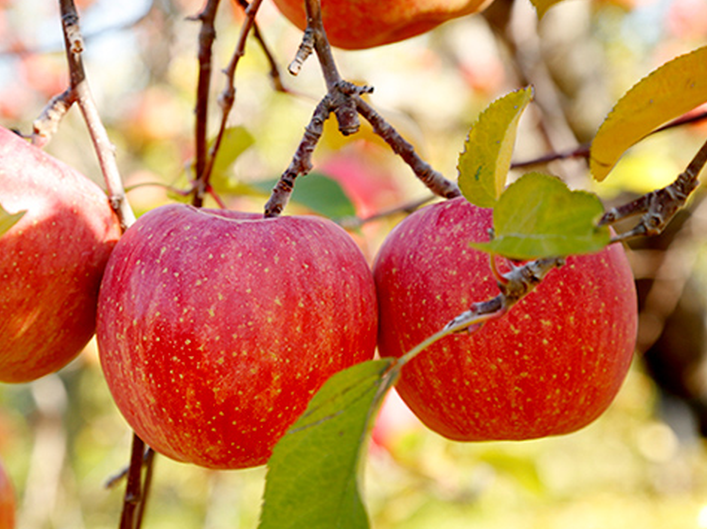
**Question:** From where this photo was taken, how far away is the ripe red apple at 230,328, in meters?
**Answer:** 0.342

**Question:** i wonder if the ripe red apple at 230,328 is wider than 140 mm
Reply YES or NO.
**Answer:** NO

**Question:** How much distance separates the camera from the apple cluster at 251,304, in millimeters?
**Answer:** 343

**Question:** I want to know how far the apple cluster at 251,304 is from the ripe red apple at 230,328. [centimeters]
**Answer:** 0.9

